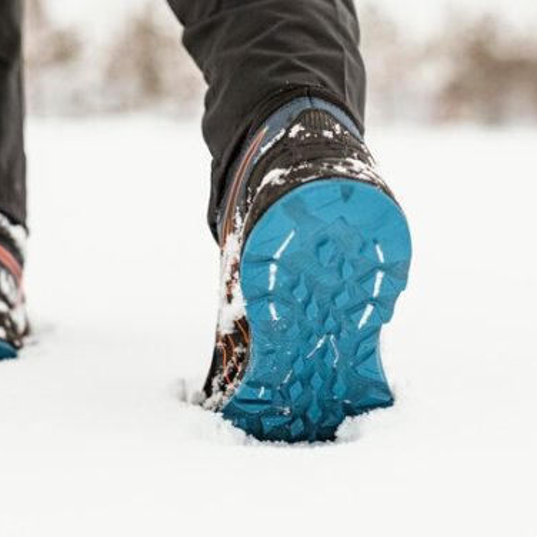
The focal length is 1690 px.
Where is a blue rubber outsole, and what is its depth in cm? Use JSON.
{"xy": [317, 310], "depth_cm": 98.7}
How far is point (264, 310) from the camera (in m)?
0.987
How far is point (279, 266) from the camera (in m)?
0.986
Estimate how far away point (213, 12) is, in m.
1.001
